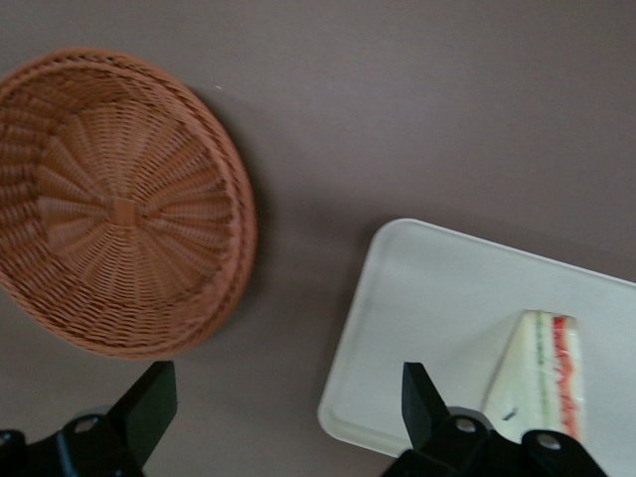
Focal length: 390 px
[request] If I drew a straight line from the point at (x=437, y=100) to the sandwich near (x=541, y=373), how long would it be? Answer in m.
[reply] The distance is about 0.264m.
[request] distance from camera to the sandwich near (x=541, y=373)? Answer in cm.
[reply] 34.7cm or so.
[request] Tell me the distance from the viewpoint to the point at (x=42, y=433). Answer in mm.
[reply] Looks like 505mm.
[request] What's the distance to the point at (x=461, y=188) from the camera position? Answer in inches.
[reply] Roughly 14.3in.
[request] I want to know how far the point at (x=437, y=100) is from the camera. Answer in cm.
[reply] I'd say 34.7cm.
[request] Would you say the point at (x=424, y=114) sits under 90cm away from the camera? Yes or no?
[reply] yes
